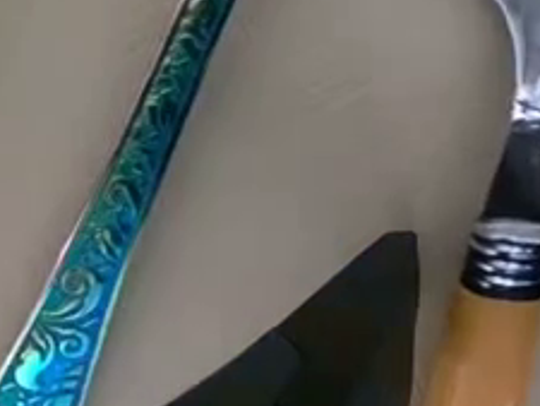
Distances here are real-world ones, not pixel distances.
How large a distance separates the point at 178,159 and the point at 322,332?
0.112ft

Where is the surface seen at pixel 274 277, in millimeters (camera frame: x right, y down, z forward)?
(1, 10, 107)

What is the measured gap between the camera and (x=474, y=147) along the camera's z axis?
0.328ft

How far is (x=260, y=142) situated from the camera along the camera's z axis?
10.0cm

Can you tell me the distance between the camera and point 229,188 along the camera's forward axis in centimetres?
10.2

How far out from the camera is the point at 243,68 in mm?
96

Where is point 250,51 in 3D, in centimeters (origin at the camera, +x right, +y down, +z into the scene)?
(-0.2, -1.8, 9.6)

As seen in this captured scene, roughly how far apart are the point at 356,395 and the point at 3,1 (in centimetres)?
6.0

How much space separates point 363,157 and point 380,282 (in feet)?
0.063

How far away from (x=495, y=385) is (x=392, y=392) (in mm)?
26

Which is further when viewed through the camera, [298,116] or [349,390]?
[298,116]

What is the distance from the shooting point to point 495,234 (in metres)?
0.098

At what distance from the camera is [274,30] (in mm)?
95

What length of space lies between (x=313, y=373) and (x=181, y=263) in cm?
4.0

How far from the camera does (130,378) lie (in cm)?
11.2

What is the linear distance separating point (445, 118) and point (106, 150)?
42 mm

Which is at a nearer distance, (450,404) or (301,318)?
(301,318)

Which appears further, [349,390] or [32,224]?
[32,224]

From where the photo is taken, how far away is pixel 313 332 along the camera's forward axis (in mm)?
77

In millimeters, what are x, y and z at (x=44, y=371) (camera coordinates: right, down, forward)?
(-28, 21, 109)

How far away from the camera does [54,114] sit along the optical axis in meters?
0.098
